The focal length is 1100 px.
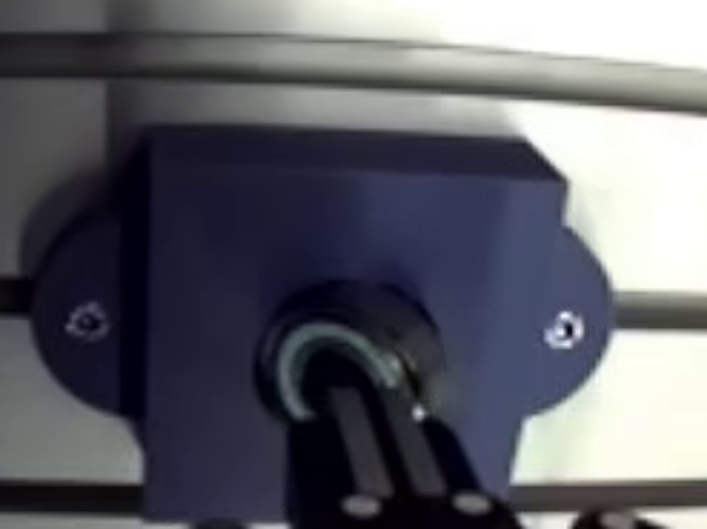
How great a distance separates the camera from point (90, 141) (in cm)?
20.3

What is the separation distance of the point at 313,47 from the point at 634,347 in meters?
0.099

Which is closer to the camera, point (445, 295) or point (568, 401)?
point (445, 295)

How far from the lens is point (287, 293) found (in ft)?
0.641

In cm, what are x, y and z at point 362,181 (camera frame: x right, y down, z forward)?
(0.2, -1.4, 19.0)

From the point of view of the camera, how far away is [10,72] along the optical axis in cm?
19.7

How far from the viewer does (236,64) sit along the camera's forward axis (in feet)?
0.676

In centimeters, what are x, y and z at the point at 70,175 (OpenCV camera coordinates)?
(-5.4, -1.7, 20.5)

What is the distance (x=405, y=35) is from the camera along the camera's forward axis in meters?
0.204

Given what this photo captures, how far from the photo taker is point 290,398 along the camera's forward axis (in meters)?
0.189

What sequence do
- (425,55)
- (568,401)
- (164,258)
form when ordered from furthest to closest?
(568,401) → (425,55) → (164,258)

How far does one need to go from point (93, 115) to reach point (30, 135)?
1.3 cm

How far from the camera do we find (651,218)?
9.04 inches

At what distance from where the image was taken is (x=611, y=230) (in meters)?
0.229

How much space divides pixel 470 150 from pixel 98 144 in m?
0.070

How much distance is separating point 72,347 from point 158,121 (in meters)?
0.047

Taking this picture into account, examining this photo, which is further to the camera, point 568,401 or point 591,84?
point 568,401

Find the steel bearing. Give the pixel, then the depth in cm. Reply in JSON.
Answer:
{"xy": [347, 350], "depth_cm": 18.9}

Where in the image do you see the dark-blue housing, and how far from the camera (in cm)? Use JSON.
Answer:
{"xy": [224, 264], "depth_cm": 19.1}
